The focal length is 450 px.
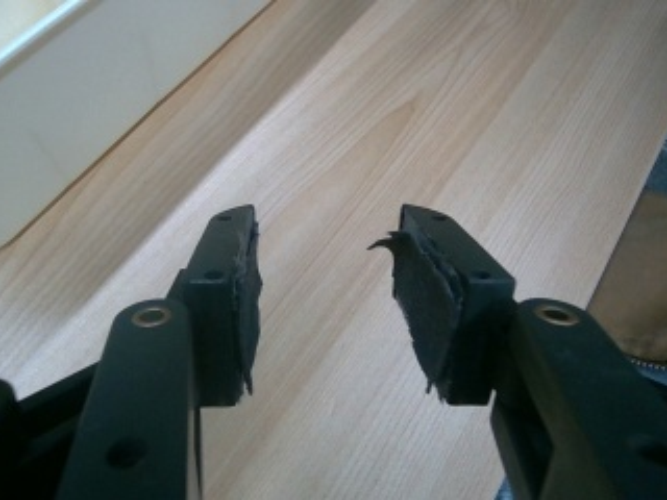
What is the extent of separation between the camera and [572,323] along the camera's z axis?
70 millimetres

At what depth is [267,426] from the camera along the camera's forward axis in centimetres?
17.1

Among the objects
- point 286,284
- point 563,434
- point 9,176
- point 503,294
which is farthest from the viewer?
point 286,284

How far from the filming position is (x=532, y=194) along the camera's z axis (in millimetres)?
232

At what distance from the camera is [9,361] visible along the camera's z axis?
162mm

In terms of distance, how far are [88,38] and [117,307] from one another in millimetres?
100

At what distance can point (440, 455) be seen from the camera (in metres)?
0.179

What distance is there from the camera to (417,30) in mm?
261

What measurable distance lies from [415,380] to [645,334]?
0.155 m

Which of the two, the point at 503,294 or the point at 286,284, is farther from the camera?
the point at 286,284

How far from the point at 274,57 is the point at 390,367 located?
16.7 cm

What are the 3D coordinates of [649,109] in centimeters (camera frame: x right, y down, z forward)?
(17.5, -7.8, 26.6)

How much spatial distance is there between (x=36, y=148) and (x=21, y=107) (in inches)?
0.82

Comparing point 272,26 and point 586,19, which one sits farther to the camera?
point 586,19

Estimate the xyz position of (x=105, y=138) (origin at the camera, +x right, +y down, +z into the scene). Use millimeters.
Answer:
(-100, -49, 189)

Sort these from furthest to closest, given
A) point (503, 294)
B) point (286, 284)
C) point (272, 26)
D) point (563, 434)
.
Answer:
1. point (272, 26)
2. point (286, 284)
3. point (503, 294)
4. point (563, 434)

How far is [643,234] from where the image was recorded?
0.288 metres

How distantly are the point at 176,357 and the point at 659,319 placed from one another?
0.938ft

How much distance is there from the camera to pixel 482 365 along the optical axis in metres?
0.078

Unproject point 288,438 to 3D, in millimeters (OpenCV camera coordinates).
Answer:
(-17, 72, 171)

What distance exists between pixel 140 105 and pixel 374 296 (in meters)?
0.135

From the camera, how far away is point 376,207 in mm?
214
